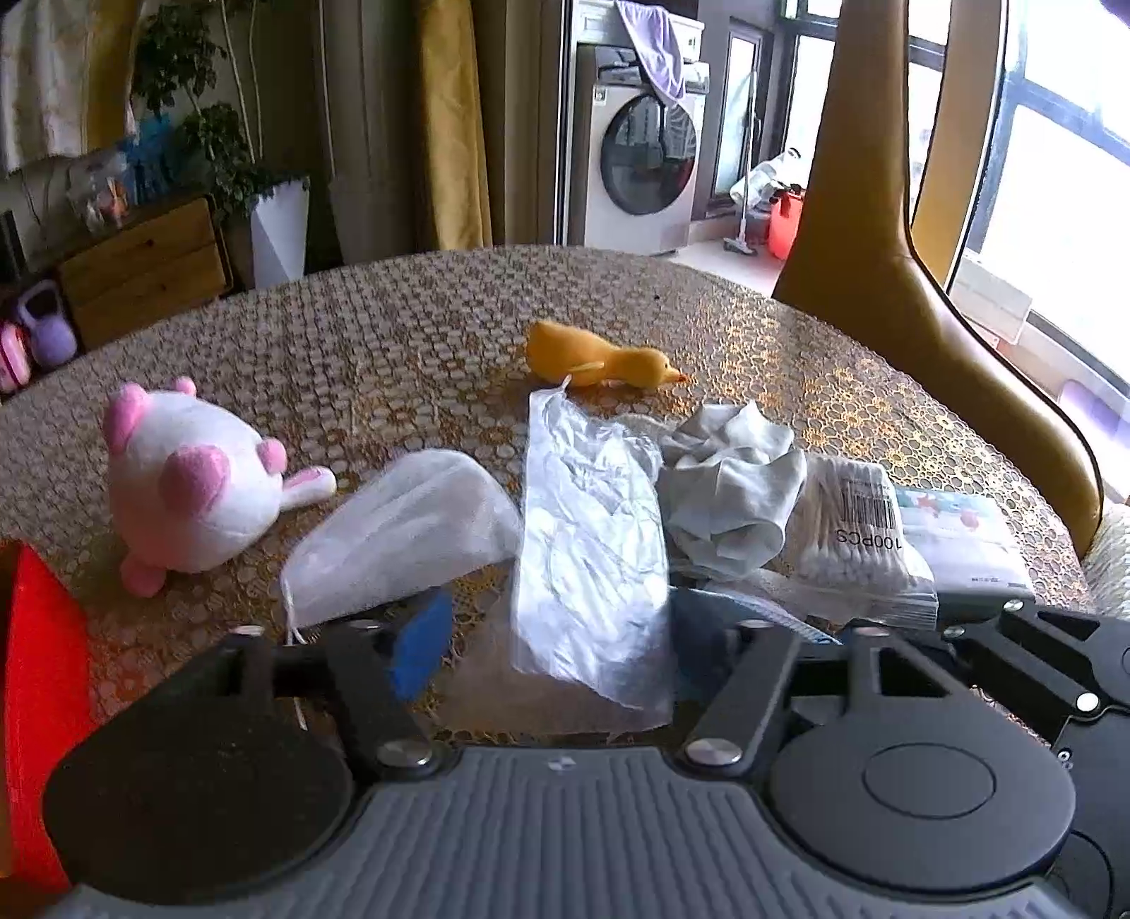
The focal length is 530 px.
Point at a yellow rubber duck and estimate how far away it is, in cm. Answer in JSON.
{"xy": [601, 360], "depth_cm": 34.4}
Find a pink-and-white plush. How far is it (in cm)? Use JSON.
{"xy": [188, 481], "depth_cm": 18.2}
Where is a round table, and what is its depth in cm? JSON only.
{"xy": [395, 331], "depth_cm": 41.5}
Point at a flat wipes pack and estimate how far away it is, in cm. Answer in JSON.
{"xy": [960, 537], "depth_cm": 23.4}
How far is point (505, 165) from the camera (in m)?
1.342
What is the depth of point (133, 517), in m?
0.193
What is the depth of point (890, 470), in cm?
31.0
